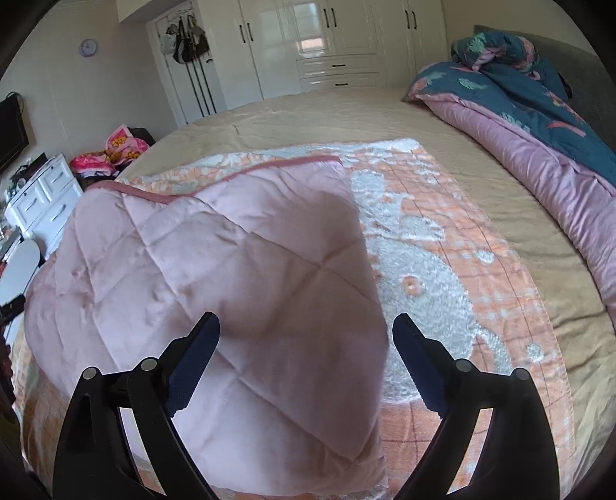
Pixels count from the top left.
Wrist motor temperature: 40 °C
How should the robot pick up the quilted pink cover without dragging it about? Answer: Pinch an edge and lift slowly
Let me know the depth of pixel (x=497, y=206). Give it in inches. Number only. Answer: 11.6
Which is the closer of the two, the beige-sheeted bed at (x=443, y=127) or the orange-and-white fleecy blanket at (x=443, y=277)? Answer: orange-and-white fleecy blanket
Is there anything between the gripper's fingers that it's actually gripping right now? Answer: No, nothing is gripped
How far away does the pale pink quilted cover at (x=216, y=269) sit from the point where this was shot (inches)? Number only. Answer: 6.6
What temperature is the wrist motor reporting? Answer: The wrist motor is reporting 40 °C.
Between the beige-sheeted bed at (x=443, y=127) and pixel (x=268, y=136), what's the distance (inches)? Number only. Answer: 21.8
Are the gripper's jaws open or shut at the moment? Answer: The gripper is open, with its two black fingers spread well apart.
